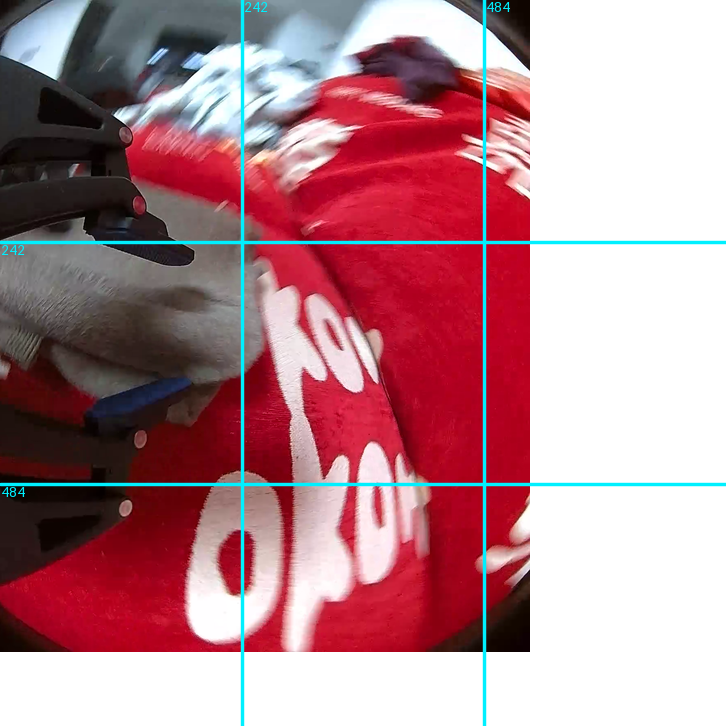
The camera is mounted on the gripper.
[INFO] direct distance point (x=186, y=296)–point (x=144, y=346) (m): 0.045
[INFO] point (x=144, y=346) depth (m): 0.129
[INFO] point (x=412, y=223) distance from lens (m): 0.271
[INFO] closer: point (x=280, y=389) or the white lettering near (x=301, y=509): white lettering near (x=301, y=509)
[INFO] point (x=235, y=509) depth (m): 0.118
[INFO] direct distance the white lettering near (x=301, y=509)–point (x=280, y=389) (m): 0.097
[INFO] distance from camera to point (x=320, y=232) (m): 0.423
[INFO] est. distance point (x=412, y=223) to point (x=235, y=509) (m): 0.363
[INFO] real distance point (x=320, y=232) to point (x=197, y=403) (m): 0.382
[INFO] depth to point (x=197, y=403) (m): 0.138
